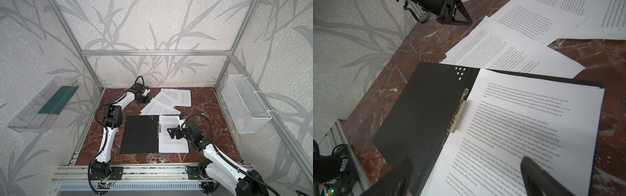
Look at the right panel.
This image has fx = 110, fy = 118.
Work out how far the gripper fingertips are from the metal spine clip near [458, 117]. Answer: The distance from the fingertips to the metal spine clip near [458, 117] is 14.0 cm.
